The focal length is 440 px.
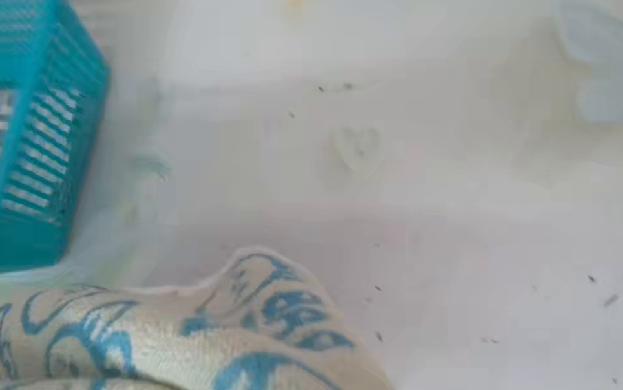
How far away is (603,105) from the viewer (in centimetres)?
30.3

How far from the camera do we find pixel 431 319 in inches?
11.39

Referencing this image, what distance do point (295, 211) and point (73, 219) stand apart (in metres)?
0.221

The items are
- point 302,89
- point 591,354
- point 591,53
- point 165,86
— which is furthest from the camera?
point 165,86

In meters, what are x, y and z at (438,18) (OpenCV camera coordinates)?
(0.092, -0.121, 0.350)

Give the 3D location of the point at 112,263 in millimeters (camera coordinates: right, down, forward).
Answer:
(-177, 57, 366)

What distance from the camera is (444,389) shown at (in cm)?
27.5

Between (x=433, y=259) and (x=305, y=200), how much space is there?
0.331ft

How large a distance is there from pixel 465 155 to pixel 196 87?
0.766 ft

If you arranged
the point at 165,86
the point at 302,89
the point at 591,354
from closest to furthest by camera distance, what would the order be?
the point at 591,354, the point at 302,89, the point at 165,86

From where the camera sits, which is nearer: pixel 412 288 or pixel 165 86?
pixel 412 288

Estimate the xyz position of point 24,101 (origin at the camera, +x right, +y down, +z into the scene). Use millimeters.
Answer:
(-207, -63, 301)

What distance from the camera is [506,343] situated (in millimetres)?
275

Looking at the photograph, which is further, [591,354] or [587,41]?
[587,41]

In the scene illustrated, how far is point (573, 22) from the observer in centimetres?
32.3

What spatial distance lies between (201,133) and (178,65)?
7.4 cm

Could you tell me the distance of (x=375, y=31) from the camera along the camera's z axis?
361 mm

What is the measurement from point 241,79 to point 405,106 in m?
0.142

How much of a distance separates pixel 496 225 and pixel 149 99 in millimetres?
311

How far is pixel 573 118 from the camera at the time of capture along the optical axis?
30.5cm

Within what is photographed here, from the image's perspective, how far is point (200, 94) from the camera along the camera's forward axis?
39.1 cm

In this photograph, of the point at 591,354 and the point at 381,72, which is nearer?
the point at 591,354

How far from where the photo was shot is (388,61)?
0.351 meters
